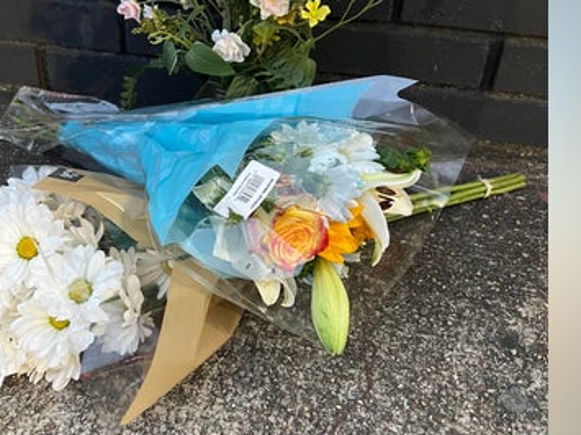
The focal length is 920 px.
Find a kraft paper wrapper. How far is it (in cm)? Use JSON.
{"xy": [185, 287], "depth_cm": 86.4}
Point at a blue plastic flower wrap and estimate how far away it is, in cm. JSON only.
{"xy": [269, 187], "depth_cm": 81.2}
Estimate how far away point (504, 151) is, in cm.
117.5
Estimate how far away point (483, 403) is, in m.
0.881
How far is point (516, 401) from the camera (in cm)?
88.4
